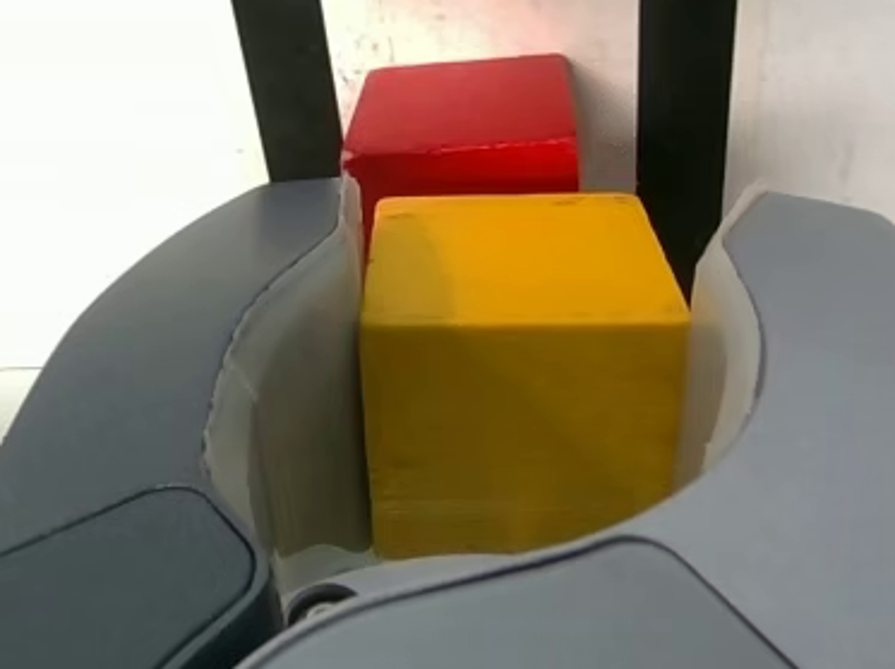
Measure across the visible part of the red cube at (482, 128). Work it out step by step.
Physical size: about 4.2 cm
Edge pixels: (343, 164), (573, 105)
Apparent size = sqrt((573 - 343)^2 + (164 - 105)^2) = 237 px
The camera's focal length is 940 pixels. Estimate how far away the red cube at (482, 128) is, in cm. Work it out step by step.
Distance from the camera = focal length * physical size / apparent size = 940 * 4.2 / 237 = 16.7 cm
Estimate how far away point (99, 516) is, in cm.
7.4
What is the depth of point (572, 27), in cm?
18.3
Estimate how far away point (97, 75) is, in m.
0.201
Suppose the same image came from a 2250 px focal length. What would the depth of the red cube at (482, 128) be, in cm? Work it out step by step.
Distance from the camera = focal length * physical size / apparent size = 2250 * 4.2 / 237 = 39.9 cm
